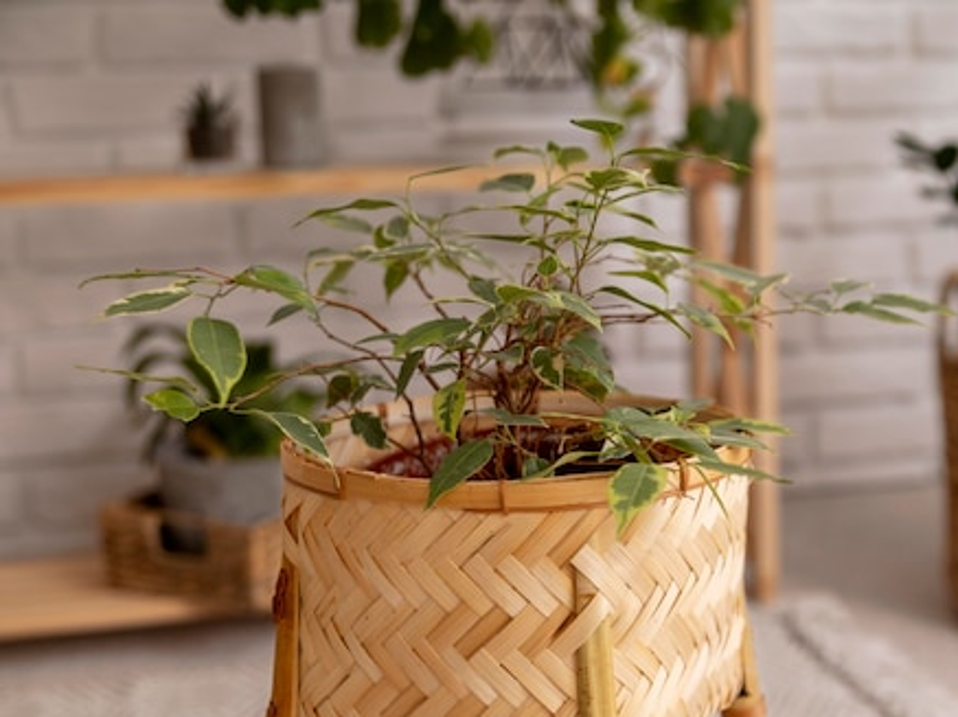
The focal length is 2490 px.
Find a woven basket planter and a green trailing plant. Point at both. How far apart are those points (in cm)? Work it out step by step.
Woven basket planter: at (507, 623), depth ≈ 140.7 cm
Green trailing plant: at (496, 325), depth ≈ 146.8 cm
Gap in the image plane ≈ 17.2 cm
Depth gap = 146.8 - 140.7 = 6.1 cm
Distance = sqrt(gap in the image plane^2 + depth gap^2) = sqrt(17.2^2 + 6.1^2) = 18.2 cm
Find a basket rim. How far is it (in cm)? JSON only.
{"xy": [492, 492], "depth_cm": 139.0}
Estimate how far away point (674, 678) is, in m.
1.467
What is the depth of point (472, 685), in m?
1.414
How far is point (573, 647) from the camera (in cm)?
140.9
